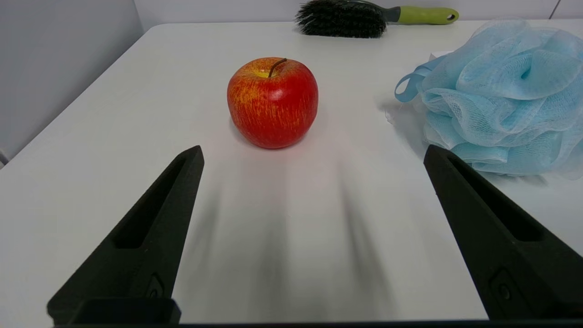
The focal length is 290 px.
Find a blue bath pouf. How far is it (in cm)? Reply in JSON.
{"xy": [496, 96], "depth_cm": 20.1}
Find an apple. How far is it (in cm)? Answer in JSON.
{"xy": [273, 102], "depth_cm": 23.5}
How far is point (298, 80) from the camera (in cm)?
24.5
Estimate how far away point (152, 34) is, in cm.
52.6
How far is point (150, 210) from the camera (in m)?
0.088
